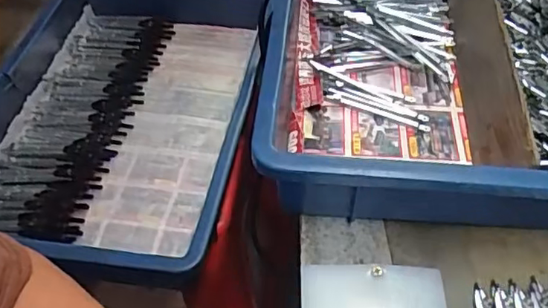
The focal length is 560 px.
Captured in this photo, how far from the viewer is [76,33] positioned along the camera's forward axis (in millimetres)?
730

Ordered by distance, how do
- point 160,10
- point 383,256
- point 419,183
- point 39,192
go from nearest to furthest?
point 419,183, point 383,256, point 39,192, point 160,10

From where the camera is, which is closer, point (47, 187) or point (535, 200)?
point (535, 200)

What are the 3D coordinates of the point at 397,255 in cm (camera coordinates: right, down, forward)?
(8.6, 7.1, 39.1)

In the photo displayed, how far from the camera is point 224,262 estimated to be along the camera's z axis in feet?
2.041

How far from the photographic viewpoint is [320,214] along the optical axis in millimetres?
409

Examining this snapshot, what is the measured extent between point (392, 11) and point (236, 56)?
28.0 centimetres

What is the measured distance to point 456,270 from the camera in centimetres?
37.7

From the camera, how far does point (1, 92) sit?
626 mm

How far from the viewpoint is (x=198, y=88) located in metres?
0.707

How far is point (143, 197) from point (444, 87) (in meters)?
0.333

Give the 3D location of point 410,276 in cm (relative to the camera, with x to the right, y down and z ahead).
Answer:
(9.0, 8.1, 37.3)

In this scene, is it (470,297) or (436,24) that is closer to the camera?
(470,297)

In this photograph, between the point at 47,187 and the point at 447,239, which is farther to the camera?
the point at 47,187

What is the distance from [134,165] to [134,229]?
3.07 inches

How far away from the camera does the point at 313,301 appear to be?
0.365 meters

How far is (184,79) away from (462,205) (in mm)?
442

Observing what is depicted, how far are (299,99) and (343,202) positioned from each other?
12.3 centimetres

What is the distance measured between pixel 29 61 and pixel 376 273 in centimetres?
52.5

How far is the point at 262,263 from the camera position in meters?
0.736

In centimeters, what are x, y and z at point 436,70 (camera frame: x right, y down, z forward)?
(14.3, -7.3, 48.4)

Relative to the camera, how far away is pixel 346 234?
40.3 centimetres

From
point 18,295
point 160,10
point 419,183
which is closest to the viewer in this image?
point 18,295
